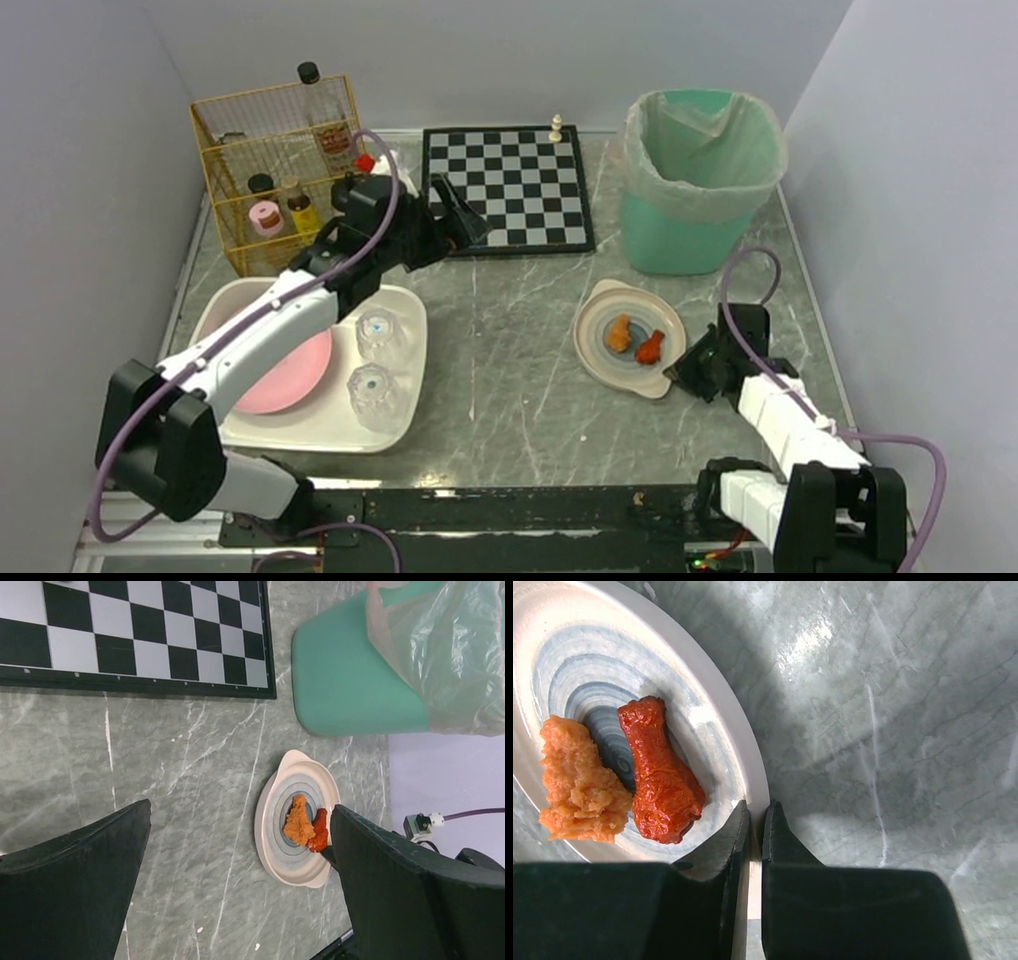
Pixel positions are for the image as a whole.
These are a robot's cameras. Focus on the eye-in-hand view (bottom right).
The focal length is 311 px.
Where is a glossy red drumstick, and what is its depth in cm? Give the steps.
Location: (663, 778)
Endpoints: (652, 696), (675, 843)
Apparent size = √((675 - 652)² + (843 - 696)²) = 149 px
Physical size ≈ 6.7 cm
Depth = focal length × physical size / apparent size = 311 × 6.7 / 149 = 14.0 cm
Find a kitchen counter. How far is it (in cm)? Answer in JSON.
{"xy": [891, 738], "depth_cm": 11.4}
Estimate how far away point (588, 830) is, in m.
0.164
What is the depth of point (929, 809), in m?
0.120
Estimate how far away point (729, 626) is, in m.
0.122
